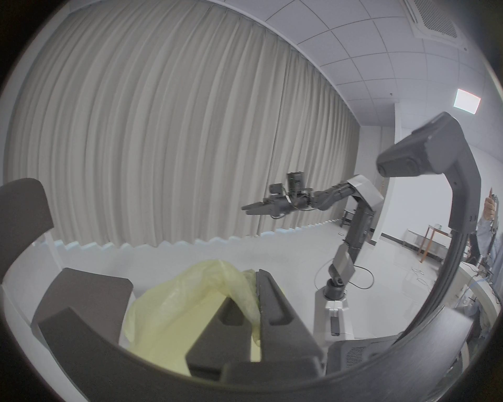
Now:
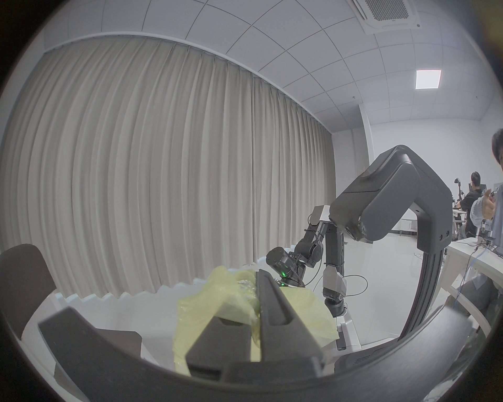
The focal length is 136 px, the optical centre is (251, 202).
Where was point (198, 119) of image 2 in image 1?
[227, 80]
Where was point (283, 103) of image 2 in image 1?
[317, 82]
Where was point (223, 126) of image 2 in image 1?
[252, 91]
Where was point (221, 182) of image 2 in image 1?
[241, 147]
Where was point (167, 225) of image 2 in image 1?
[180, 181]
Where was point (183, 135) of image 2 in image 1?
[209, 93]
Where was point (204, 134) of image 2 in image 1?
[231, 96]
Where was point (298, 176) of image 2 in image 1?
[318, 160]
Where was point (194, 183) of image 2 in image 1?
[213, 143]
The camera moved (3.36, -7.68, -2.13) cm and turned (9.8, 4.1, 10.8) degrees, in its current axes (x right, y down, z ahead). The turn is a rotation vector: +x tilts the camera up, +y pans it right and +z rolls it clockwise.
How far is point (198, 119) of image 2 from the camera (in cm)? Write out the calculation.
Match in image 1: (227, 80)
Lens distortion: too large to triangulate
Depth by eye ≈ 126.3 cm
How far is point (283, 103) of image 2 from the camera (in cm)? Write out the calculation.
Match in image 1: (317, 82)
Lens distortion: too large to triangulate
Depth by eye ≈ 220.3 cm
